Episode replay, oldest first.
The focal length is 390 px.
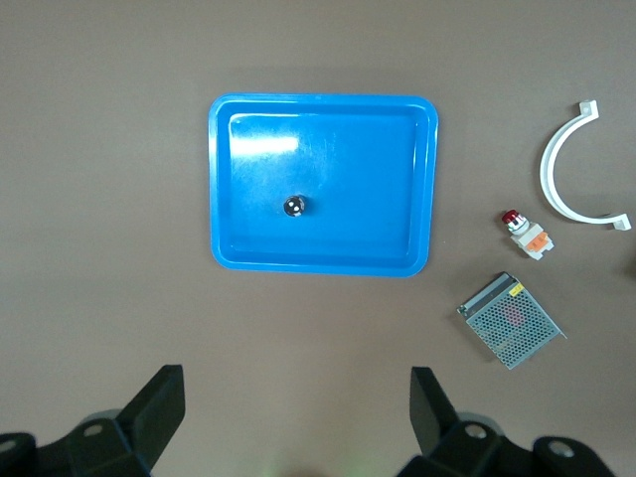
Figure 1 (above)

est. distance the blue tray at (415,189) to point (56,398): 29.0 in
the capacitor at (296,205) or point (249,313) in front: the capacitor at (296,205)
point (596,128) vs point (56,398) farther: point (56,398)
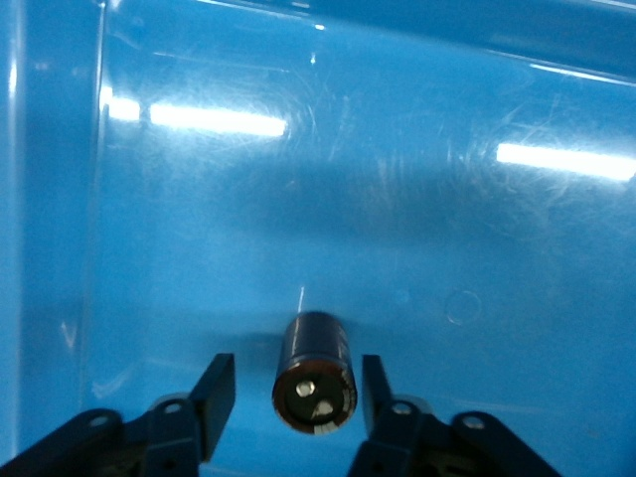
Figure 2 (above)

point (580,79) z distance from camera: 6.2 in
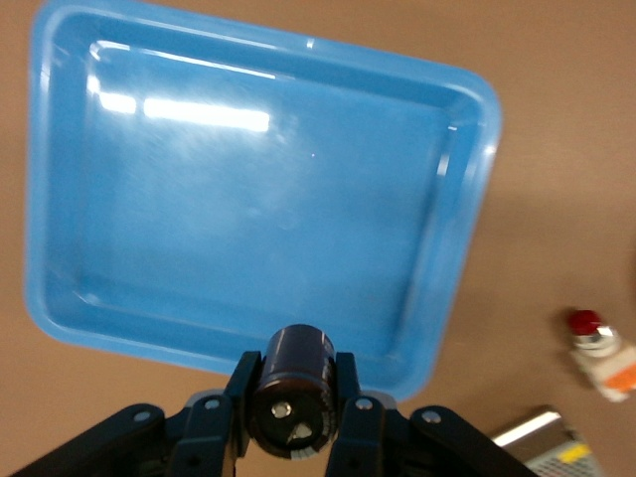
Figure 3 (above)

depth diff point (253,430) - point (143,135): -6.9 in
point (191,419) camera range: 4.3 in
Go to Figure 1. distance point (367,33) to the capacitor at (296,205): 10.7 in
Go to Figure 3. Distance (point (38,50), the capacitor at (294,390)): 11.7 in
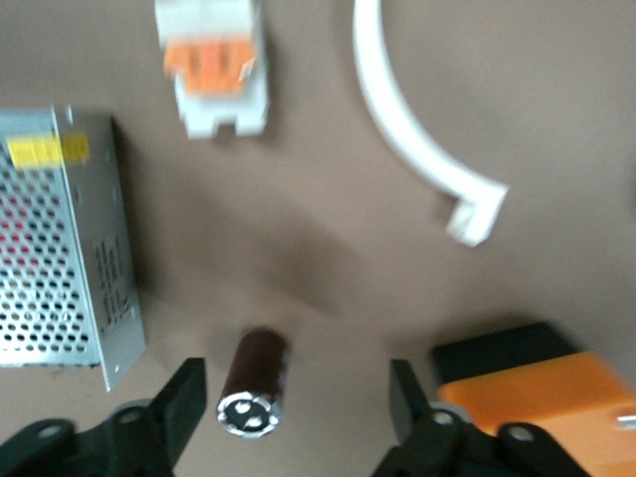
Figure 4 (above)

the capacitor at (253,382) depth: 6.5 in
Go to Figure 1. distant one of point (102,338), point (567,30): point (102,338)
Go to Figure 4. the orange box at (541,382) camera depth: 6.8 in
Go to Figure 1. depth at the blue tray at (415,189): 23.1 in
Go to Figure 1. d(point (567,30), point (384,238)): 15.4 in
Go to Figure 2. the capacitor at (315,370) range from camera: 5.3 in
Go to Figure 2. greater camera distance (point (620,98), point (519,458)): point (620,98)
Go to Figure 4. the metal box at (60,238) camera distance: 6.2 in
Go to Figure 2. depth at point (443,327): 7.1 in
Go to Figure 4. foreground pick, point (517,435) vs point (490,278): point (517,435)
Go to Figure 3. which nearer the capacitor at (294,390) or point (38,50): the capacitor at (294,390)
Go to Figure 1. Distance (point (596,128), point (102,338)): 34.1 in
